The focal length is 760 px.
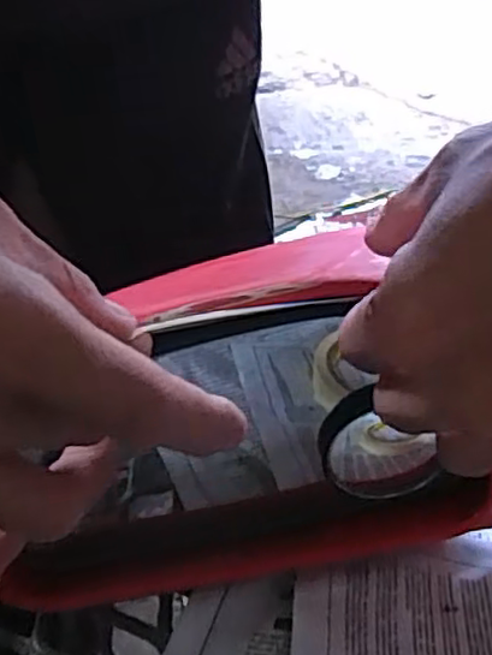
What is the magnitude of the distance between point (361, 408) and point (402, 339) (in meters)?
0.106

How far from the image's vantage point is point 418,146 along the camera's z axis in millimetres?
2301

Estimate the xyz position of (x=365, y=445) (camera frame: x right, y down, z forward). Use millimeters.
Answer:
(50, 49, 305)

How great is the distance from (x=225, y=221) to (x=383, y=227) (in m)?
0.276

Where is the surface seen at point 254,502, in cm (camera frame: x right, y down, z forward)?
(0.5, 7.8, 33.1)

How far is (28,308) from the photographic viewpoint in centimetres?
15.6

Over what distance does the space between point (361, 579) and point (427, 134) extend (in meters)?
2.180

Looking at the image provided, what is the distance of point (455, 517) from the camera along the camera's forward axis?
281 millimetres

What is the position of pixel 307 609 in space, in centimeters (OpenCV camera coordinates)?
(2.4, 10.9, 28.4)

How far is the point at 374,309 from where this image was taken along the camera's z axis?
0.167 m

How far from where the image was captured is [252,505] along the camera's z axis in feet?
1.085

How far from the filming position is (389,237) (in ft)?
0.710

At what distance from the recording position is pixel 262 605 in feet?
0.979

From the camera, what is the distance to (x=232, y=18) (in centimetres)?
43.6

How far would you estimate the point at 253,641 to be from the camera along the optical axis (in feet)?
0.942
